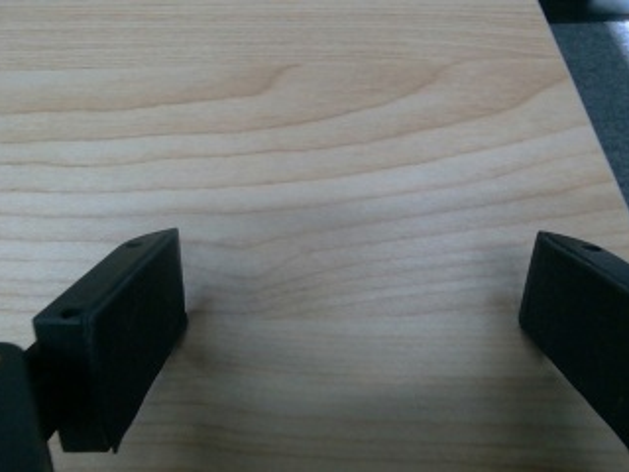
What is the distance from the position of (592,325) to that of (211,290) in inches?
3.23

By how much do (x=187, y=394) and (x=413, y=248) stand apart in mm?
67

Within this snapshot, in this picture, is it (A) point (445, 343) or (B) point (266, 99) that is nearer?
(A) point (445, 343)

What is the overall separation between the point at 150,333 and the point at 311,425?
0.139 feet

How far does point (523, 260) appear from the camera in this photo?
115 millimetres

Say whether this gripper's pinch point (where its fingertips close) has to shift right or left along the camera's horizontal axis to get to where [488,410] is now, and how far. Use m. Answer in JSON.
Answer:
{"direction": "right", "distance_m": 0.032}

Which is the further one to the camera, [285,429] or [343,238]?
[343,238]

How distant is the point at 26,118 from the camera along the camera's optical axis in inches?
5.16

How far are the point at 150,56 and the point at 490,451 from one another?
6.01 inches

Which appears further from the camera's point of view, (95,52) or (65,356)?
(95,52)

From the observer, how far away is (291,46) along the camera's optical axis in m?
0.146

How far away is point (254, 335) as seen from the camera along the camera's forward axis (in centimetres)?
10.4

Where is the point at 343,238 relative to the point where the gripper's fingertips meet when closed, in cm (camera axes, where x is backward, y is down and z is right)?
(-0.3, -0.6, 0.0)

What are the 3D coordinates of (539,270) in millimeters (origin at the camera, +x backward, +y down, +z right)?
(-88, 7, 46)

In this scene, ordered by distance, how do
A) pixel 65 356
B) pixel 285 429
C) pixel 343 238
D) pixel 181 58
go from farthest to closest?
pixel 181 58 → pixel 343 238 → pixel 285 429 → pixel 65 356

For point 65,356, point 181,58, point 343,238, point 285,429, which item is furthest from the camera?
point 181,58

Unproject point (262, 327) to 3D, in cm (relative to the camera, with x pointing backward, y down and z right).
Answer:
(-10.5, 2.2, -1.3)

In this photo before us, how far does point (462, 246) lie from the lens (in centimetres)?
11.6

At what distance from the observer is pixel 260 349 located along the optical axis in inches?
4.04

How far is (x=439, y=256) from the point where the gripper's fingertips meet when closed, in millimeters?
26

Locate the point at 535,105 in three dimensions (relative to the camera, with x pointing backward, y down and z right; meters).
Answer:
(-0.137, -0.042, 0.071)

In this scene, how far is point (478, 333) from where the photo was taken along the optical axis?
106 millimetres

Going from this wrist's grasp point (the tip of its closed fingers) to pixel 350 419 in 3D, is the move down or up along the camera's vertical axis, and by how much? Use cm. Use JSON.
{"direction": "down", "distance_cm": 3.5}

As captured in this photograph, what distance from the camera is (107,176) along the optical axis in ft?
0.401

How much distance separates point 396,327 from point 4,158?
122 millimetres

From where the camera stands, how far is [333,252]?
11.4 centimetres

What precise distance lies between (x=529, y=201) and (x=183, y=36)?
12.5cm
